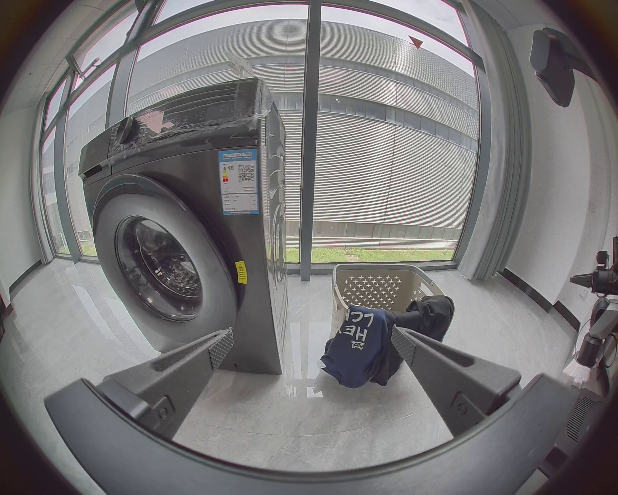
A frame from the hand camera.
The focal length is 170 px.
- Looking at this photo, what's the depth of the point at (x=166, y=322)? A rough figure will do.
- 41 cm
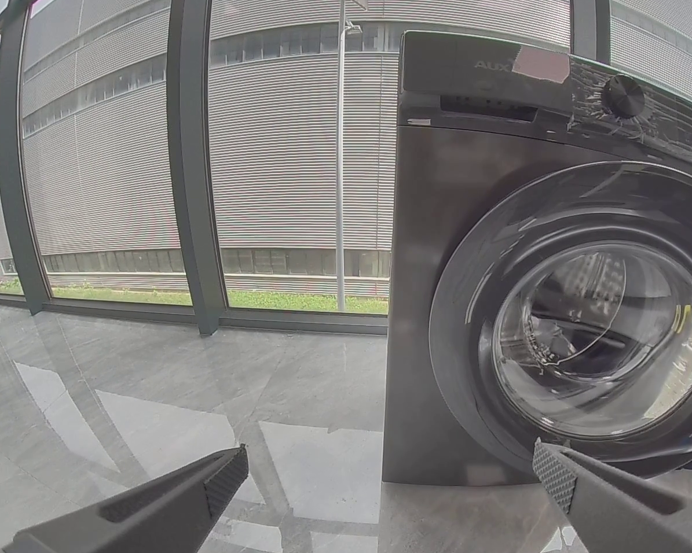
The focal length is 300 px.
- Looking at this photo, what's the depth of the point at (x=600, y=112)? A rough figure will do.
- 27 cm
